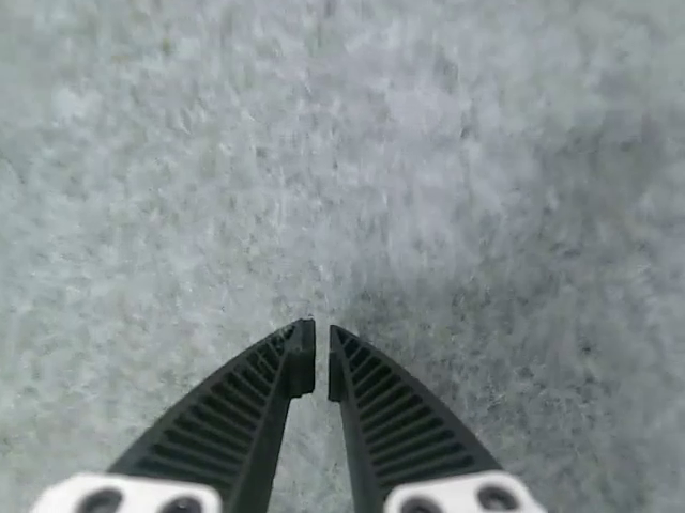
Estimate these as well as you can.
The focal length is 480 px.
Between the point at (393,118) and the point at (263,404), the one that lies farther from the camera is the point at (393,118).
The real-world distance between the point at (104,94) and the point at (502,335) is approximately 165 mm.
The point at (212,389) appears at a camera distance of 102 mm.
